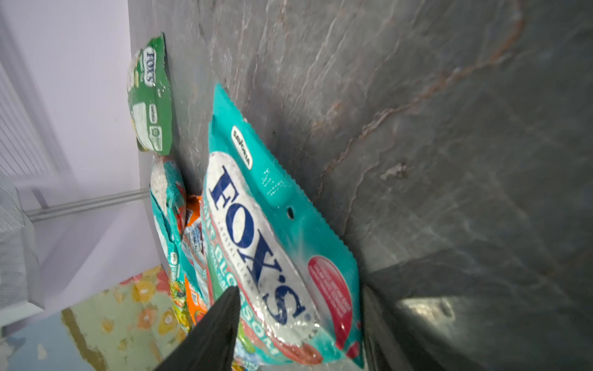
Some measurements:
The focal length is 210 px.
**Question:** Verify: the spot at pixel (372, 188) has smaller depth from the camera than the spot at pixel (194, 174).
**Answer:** Yes

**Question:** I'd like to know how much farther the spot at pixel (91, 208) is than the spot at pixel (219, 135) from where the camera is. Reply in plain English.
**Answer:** Close to 0.670 m.

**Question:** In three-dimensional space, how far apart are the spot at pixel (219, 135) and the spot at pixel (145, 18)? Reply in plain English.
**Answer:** It's about 0.323 m.

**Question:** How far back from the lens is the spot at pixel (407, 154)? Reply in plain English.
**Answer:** 0.073 m or so.

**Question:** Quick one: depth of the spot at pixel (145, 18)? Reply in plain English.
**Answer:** Estimated at 0.297 m.

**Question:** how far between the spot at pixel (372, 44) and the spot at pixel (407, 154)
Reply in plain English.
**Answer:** approx 0.039 m

